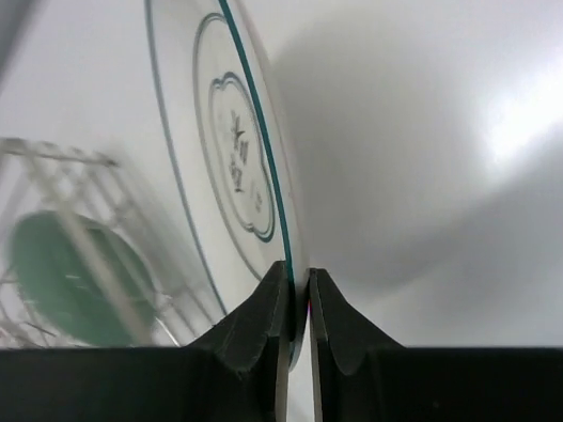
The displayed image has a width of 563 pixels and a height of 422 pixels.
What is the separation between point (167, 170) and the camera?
43.1 centimetres

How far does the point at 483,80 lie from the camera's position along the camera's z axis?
0.265 metres

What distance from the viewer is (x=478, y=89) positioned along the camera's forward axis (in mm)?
267

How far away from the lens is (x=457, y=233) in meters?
0.285

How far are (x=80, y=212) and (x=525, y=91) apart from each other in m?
0.483

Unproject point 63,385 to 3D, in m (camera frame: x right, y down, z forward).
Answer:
(-0.017, 0.013, 0.033)

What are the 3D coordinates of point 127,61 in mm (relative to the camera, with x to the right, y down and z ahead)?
(-158, -154, 442)

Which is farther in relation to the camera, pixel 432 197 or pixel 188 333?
pixel 188 333

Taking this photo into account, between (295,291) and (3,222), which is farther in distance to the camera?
(3,222)

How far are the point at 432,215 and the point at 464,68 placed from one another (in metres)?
0.101

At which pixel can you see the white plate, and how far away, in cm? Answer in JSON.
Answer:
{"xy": [221, 157], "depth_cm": 21.1}

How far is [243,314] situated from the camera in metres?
0.097

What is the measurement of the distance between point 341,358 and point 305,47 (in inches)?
11.96

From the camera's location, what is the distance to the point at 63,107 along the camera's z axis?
0.512 metres

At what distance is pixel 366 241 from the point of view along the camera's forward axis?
12.69 inches

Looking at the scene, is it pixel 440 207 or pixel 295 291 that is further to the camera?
pixel 440 207

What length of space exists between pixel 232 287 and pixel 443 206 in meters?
0.157

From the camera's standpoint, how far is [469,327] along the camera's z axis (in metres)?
0.289
